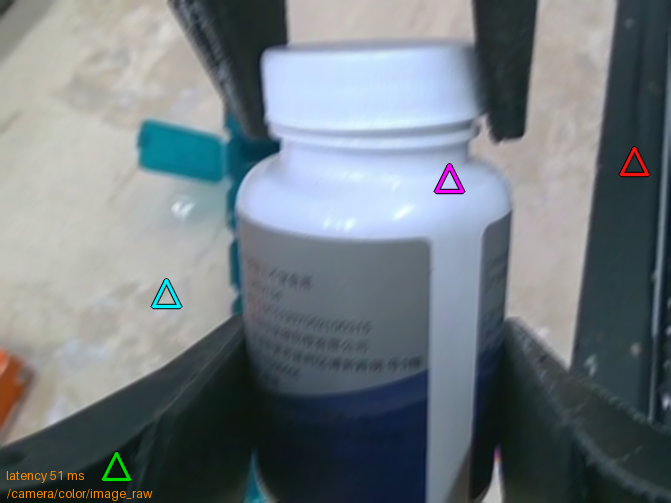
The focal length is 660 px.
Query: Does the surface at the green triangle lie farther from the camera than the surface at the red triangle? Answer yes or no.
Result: no
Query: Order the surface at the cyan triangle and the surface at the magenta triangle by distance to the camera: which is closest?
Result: The surface at the magenta triangle is nearer.
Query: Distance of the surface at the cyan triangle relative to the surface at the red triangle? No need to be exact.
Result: About 0.25 meters.
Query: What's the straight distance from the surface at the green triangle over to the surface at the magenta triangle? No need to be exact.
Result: My estimate is 0.06 meters.
